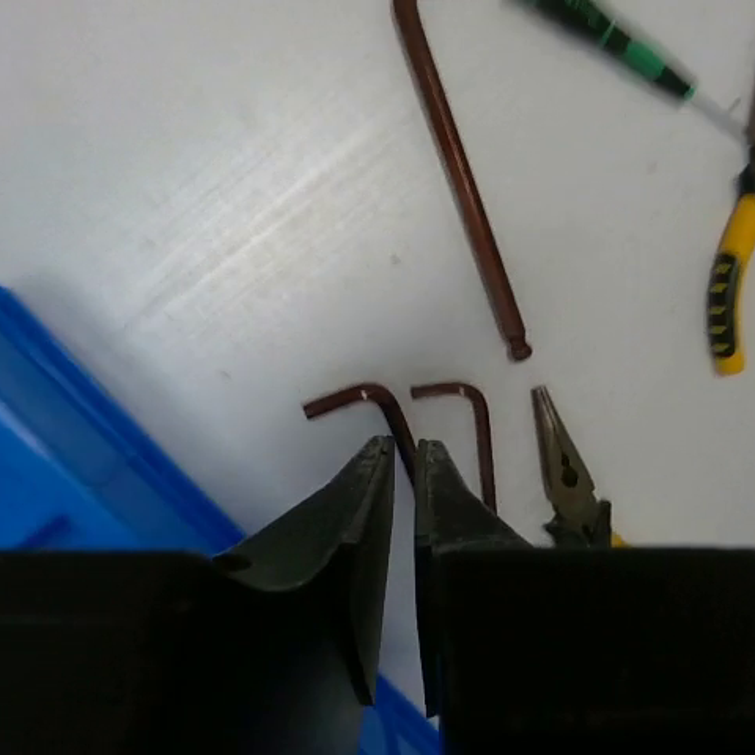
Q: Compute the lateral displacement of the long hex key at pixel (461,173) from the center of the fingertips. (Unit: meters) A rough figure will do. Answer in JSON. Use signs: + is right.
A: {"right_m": 0.02}
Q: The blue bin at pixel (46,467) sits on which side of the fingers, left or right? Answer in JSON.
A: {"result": "left"}
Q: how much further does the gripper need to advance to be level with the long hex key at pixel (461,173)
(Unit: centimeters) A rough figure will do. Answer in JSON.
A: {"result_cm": 16}
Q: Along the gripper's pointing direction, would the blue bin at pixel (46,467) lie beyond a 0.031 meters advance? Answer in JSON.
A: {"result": false}
